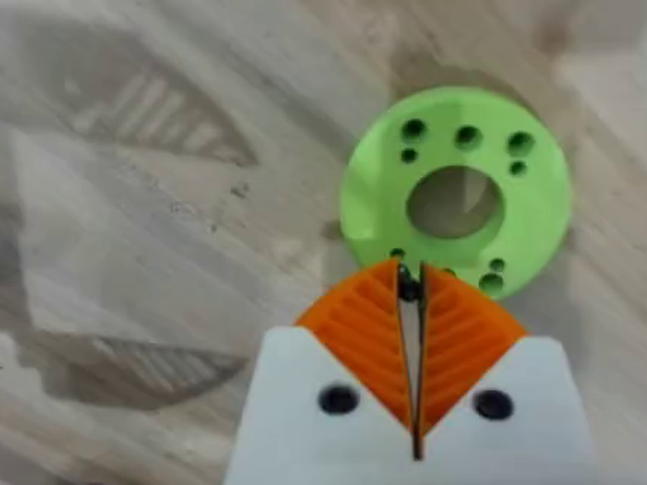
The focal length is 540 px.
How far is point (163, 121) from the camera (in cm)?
21.2
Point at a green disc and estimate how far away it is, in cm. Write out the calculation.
Location: (457, 126)
Endpoints: (352, 160), (569, 214)
Span in pixels = sqrt((569 - 352)**2 + (214 - 160)**2) = 224 px
Actual span ~ 8.5 cm
Distance from the camera = focal length * actual span / span in pixels = 540 * 8.5 / 224 = 20.5 cm
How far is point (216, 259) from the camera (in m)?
0.240
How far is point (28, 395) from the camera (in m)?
0.278
